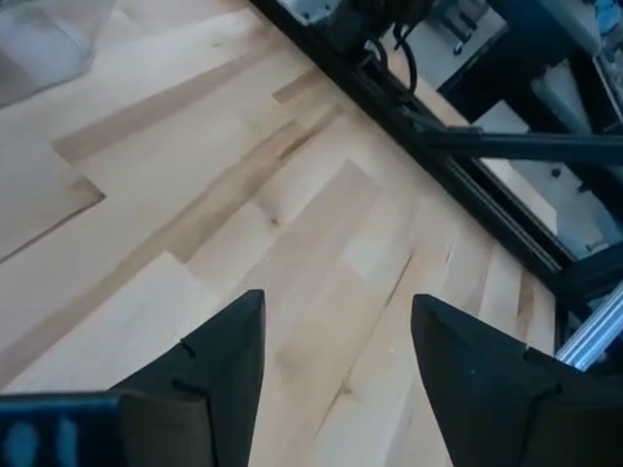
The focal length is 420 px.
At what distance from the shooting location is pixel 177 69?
12.51 inches

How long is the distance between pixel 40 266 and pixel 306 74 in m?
0.305

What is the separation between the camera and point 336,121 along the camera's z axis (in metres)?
0.403

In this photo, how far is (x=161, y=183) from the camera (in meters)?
0.258

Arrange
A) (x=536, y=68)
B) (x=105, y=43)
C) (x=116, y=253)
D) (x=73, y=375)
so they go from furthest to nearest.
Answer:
(x=536, y=68), (x=105, y=43), (x=116, y=253), (x=73, y=375)

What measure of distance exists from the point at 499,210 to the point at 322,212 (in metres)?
0.233

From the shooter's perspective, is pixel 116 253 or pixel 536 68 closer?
pixel 116 253

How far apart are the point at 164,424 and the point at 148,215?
21.4 centimetres

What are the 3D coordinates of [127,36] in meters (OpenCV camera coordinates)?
(-0.135, -0.144, 0.305)

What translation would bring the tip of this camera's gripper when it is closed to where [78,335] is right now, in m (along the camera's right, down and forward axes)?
(-0.116, 0.027, 0.081)

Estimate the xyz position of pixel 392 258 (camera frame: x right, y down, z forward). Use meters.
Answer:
(0.066, 0.021, 0.343)

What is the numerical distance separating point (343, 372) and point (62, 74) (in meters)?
0.255

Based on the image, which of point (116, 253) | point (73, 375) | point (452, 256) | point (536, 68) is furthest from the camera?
point (536, 68)

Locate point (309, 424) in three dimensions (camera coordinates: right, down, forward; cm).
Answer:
(-0.1, 10.6, 23.1)

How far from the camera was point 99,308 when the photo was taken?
20.2 centimetres

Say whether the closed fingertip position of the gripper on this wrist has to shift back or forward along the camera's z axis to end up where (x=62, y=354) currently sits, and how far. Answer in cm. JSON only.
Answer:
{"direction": "forward", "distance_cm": 7.4}

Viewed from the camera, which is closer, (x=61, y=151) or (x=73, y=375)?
(x=73, y=375)

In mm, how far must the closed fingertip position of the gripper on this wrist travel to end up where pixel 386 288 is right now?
218

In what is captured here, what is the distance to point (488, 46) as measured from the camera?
0.664 metres

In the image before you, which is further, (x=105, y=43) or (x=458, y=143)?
(x=458, y=143)

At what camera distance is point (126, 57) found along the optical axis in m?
0.295

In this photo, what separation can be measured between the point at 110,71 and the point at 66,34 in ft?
0.120

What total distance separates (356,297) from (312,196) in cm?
8.6

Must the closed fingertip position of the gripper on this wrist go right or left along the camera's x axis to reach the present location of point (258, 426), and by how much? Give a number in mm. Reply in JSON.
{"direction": "left", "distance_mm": 36}

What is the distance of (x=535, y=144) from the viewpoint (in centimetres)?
38.7

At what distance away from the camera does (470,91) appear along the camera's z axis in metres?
0.721

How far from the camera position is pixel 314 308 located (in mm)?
274
